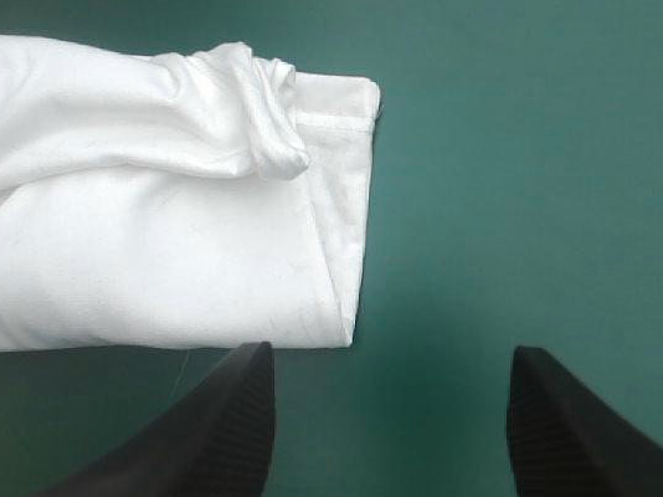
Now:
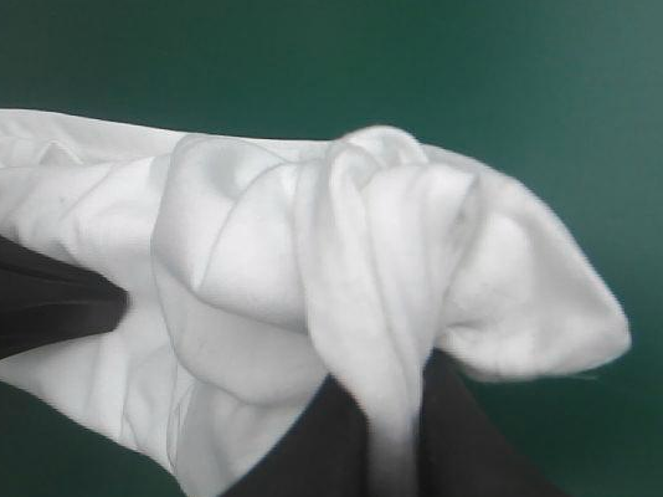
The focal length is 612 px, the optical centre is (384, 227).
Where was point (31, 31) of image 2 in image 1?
out of view
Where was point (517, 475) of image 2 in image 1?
on the gripper
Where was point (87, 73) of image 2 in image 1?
out of view
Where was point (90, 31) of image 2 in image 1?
out of view
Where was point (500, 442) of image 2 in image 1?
on the gripper
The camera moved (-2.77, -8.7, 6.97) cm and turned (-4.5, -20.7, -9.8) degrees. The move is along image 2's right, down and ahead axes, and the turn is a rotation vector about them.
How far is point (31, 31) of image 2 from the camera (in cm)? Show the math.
Match in image 1: out of view, so can't triangulate
Depth ≈ 32.6 cm
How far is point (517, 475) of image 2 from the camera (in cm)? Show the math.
Match in image 1: it moves with the camera, so can't triangulate
Depth ≈ 7.6 cm
